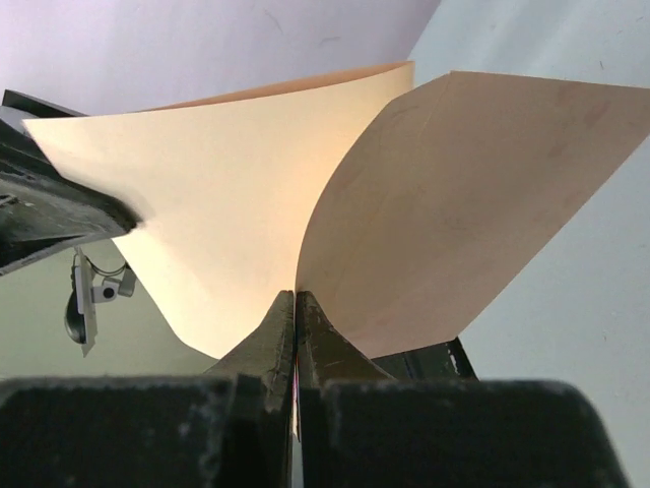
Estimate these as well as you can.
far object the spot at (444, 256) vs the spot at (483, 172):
the spot at (444, 256)
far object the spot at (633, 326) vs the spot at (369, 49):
the spot at (369, 49)
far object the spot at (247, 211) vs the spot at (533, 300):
the spot at (533, 300)
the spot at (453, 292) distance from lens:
7.5 inches
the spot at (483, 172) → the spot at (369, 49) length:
26.0 inches
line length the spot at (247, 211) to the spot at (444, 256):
3.1 inches
